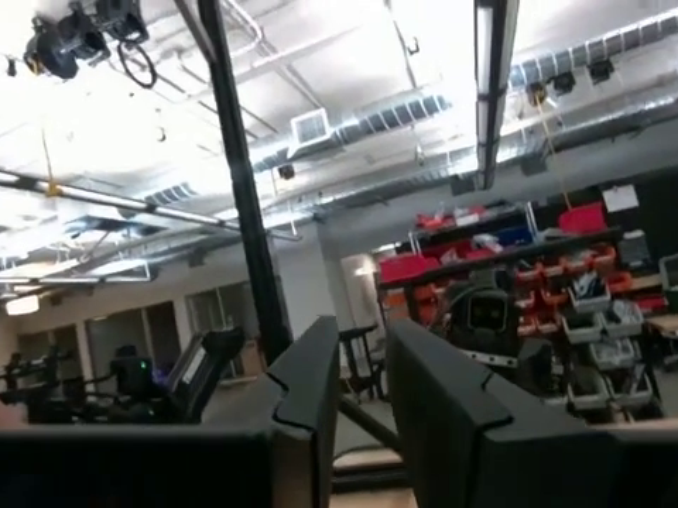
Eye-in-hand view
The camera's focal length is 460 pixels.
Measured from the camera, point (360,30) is 3.26 meters away.
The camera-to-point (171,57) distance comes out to 3.03 meters.
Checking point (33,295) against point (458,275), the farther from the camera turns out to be point (33,295).
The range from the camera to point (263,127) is 4.18 meters.
